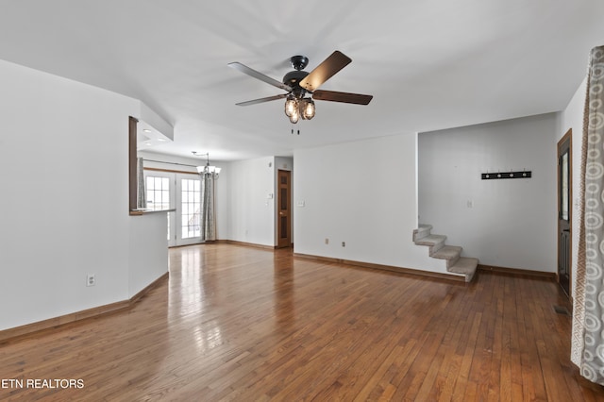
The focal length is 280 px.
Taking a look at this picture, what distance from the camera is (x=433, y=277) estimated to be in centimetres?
470

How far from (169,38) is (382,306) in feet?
11.5

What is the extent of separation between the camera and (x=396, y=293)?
3881 millimetres

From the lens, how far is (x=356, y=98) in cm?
245

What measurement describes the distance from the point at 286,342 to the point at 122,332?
1.64 meters

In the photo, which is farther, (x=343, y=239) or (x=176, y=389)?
(x=343, y=239)

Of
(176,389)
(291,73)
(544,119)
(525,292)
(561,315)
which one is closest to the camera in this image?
(176,389)

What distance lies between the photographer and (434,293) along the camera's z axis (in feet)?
12.8

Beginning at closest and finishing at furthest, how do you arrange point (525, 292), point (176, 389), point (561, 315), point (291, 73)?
point (176, 389), point (291, 73), point (561, 315), point (525, 292)

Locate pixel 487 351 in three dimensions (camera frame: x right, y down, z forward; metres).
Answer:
(1.60, 1.29, 2.38)

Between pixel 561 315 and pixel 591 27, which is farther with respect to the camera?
pixel 561 315

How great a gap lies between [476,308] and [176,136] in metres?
5.52

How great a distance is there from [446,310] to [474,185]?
2.99 meters

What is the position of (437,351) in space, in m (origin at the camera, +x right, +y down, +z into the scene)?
(1.16, 1.29, 2.37)

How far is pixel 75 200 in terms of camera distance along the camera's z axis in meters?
2.98

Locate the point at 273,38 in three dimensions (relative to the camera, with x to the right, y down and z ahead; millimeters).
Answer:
(-217, -1229, 2086)

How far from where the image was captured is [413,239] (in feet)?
16.3

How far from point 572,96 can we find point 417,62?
7.64 feet

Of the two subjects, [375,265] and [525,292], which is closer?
[525,292]

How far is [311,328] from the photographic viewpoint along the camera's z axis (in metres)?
2.79

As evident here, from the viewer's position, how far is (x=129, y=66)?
8.40ft

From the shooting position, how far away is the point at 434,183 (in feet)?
18.7

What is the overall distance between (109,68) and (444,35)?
294cm
